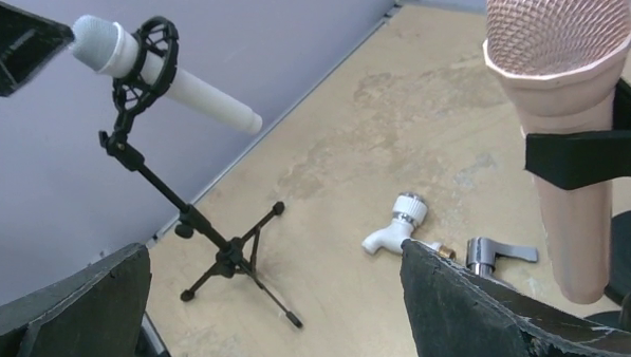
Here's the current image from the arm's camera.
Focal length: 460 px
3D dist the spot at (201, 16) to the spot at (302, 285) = 45.2 centimeters
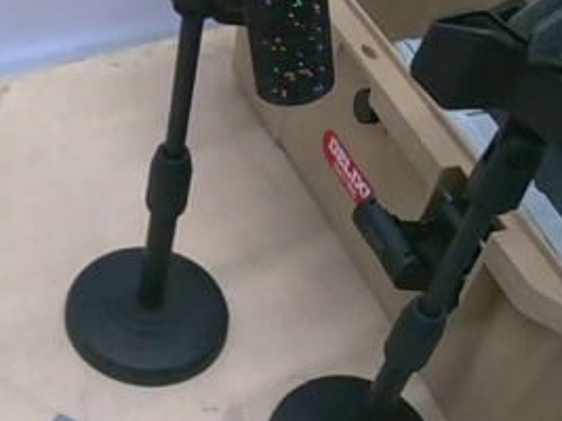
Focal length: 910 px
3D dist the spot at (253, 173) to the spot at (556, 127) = 38.7 centimeters
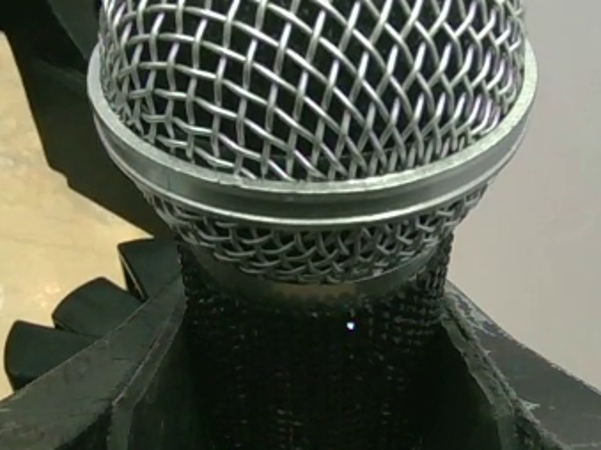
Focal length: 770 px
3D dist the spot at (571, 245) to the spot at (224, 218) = 38.9 centimeters
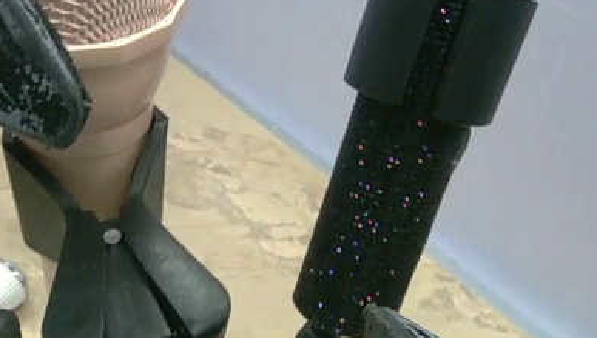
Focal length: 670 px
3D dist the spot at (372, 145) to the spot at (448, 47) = 3.7 centimeters
